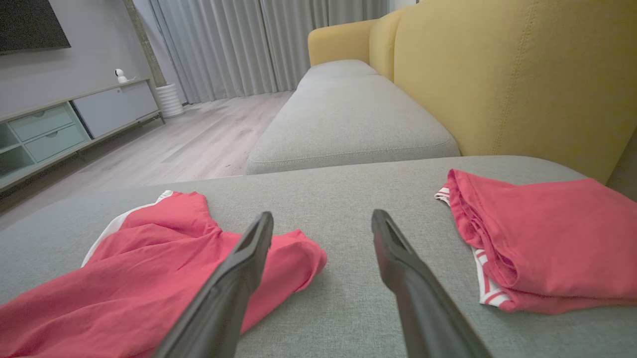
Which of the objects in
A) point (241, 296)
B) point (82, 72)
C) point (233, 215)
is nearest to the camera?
point (241, 296)

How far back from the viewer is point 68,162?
2.057 meters

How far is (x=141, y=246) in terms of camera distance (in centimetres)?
25.2

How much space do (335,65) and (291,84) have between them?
5.215ft

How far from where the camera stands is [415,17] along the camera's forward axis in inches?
37.90

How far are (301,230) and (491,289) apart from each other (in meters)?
0.189

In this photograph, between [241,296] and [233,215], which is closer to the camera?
[241,296]

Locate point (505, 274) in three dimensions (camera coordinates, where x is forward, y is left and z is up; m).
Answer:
(0.193, -0.150, -0.060)

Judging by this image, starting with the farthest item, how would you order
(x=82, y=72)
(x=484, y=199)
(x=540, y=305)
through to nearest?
(x=82, y=72) > (x=484, y=199) > (x=540, y=305)

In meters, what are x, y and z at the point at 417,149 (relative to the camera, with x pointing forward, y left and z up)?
(0.571, -0.230, 0.116)

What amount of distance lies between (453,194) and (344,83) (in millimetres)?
1060

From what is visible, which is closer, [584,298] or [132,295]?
[584,298]

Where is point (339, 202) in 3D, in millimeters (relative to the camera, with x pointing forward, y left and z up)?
(331, -27, -4)

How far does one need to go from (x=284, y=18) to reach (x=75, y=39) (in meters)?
2.181

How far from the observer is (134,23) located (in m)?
2.658

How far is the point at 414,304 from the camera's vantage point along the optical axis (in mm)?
68

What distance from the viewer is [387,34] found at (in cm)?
145.1

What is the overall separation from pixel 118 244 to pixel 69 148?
89.59 inches

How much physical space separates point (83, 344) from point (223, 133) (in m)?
2.150

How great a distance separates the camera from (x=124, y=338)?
0.176 metres

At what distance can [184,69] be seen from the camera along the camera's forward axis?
3.413 m

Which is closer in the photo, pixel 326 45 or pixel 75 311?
pixel 75 311

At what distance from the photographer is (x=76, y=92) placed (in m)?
2.085
